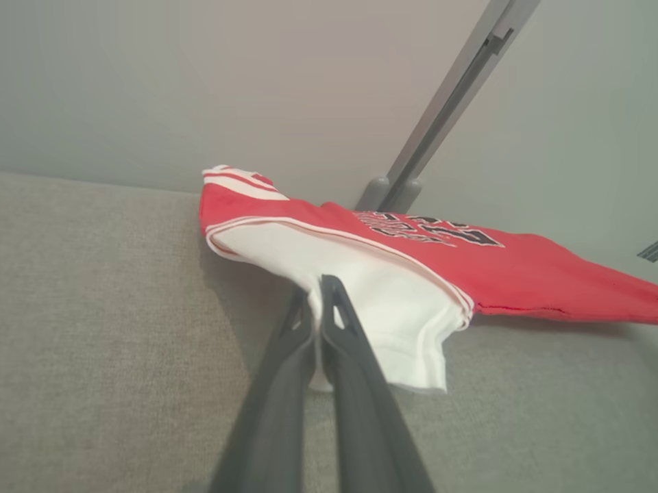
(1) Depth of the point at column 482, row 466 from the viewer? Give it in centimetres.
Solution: Approx. 16.9 centimetres.
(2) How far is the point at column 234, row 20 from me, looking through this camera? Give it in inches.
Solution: Approx. 14.0 inches.
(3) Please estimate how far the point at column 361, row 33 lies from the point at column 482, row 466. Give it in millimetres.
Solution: Approx. 433 millimetres.
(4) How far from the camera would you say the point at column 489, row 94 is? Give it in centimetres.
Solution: Approx. 51.2 centimetres.
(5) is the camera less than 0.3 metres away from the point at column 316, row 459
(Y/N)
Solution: Y.
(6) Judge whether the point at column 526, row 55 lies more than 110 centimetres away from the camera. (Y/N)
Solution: N.
